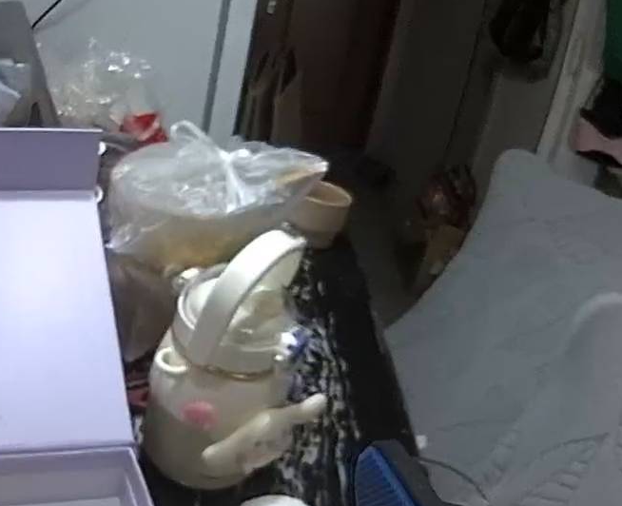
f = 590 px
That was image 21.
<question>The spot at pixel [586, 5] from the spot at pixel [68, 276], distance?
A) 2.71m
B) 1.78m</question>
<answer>B)</answer>
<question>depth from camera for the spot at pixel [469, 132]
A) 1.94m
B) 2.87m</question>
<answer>B)</answer>
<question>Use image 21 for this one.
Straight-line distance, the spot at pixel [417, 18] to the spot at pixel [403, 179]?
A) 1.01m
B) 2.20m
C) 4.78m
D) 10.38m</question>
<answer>A)</answer>
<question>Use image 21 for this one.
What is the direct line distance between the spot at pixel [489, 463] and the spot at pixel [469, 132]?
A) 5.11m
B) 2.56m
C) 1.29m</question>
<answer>B)</answer>
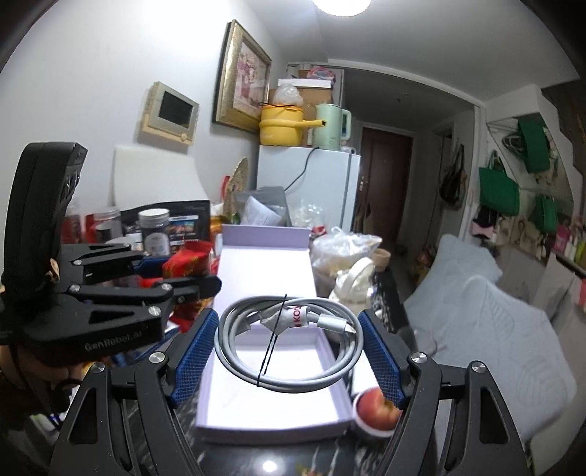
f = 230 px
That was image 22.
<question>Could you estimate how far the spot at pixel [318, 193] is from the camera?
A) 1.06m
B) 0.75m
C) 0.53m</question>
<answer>A)</answer>
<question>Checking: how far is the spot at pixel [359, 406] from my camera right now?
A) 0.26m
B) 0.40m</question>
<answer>A)</answer>
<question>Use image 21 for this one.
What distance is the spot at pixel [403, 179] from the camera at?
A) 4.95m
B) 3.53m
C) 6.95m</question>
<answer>B)</answer>
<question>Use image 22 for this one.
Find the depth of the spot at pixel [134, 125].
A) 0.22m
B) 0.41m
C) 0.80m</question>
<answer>B)</answer>
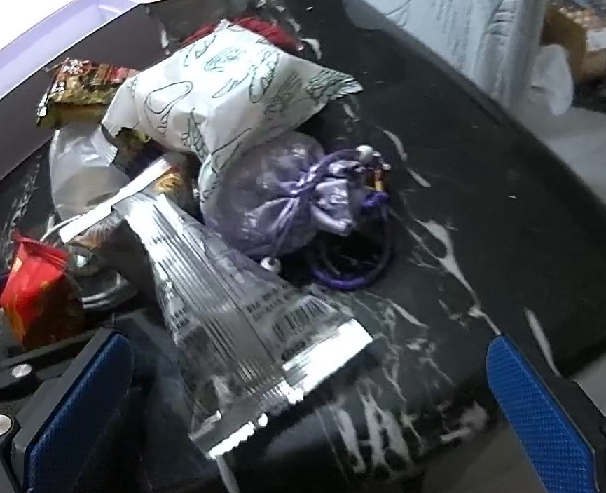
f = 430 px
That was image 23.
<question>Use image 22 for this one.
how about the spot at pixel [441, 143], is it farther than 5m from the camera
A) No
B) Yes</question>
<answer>A)</answer>
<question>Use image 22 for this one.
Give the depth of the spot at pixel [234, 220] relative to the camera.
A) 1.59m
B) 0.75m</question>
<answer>B)</answer>
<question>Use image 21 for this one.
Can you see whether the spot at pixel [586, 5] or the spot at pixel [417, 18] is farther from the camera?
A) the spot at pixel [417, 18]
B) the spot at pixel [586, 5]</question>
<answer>A)</answer>
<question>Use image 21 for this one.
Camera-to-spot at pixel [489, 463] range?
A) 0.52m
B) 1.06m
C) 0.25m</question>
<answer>A)</answer>
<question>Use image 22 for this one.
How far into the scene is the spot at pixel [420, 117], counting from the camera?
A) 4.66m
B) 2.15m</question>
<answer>B)</answer>
